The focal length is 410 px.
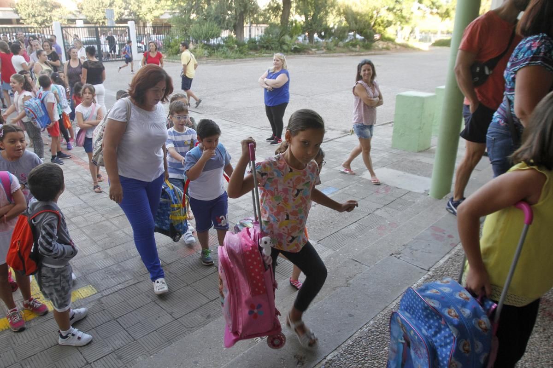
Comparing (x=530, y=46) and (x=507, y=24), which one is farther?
(x=507, y=24)

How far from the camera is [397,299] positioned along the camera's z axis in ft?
10.9

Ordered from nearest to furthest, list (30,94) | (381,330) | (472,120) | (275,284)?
1. (275,284)
2. (381,330)
3. (472,120)
4. (30,94)

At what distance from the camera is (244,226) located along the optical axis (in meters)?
3.22

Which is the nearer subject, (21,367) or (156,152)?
(21,367)

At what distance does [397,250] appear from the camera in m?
4.09

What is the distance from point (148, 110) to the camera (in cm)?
332

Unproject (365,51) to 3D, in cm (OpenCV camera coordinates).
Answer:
(753, -1123, 3503)

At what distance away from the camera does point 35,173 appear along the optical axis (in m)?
2.76

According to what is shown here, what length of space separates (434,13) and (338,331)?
49.8 meters

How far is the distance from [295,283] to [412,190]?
9.58ft

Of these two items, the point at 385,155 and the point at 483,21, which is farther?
the point at 385,155

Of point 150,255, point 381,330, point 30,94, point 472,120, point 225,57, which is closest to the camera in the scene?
point 381,330

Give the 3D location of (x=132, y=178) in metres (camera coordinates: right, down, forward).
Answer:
(-1.16, -0.04, 3.33)

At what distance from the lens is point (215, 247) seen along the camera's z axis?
4.34 metres

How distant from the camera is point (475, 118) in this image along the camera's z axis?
433cm

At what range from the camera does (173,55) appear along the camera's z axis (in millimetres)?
27078

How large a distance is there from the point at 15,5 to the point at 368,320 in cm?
5893

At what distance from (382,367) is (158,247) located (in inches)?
104

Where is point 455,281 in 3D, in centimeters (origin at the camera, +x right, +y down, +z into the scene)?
(80, 44, 185)

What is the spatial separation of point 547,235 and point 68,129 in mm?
8406

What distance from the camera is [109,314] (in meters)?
3.26

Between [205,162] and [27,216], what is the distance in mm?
1353
